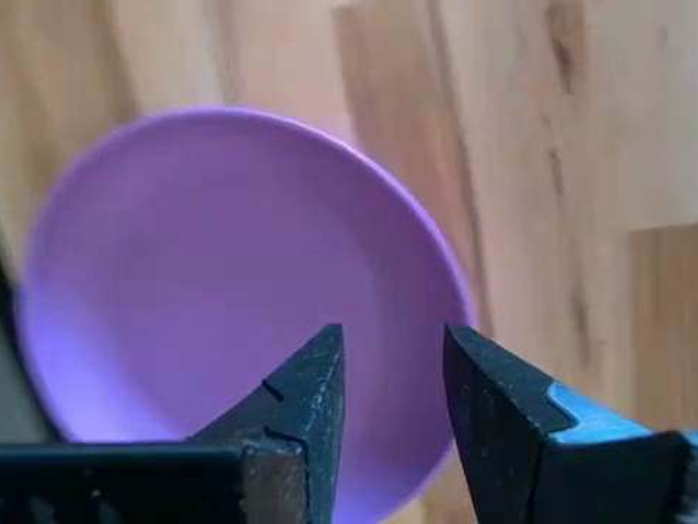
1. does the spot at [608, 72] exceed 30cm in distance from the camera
no
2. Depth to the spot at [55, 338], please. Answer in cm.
Around 22.0cm.
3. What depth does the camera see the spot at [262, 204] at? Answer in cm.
I'd say 20.1cm.
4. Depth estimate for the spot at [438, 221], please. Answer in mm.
Roughly 194mm from the viewpoint.
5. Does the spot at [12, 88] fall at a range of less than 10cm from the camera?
no
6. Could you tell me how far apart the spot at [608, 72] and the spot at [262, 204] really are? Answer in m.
0.141m or so.
